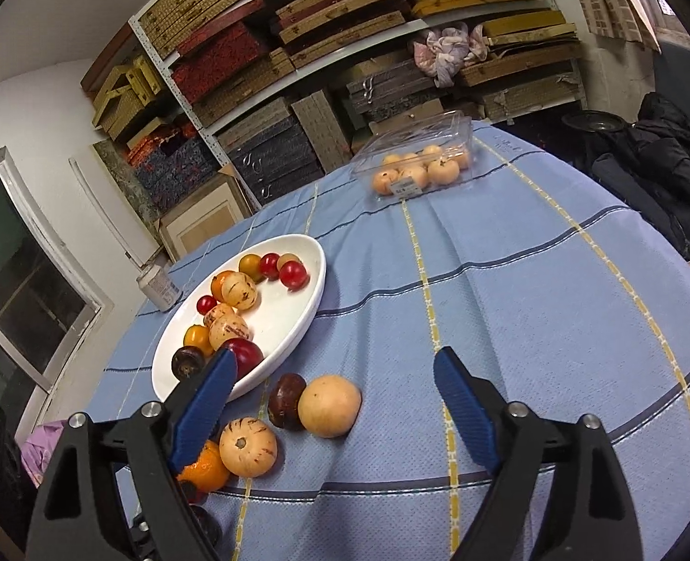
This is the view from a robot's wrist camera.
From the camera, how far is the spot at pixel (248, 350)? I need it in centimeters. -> 22.9 cm
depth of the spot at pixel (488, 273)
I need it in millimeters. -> 217 mm
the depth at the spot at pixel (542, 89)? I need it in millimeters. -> 838 mm
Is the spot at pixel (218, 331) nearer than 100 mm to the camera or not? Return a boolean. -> false
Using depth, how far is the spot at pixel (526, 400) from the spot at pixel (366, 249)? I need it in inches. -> 9.3 in
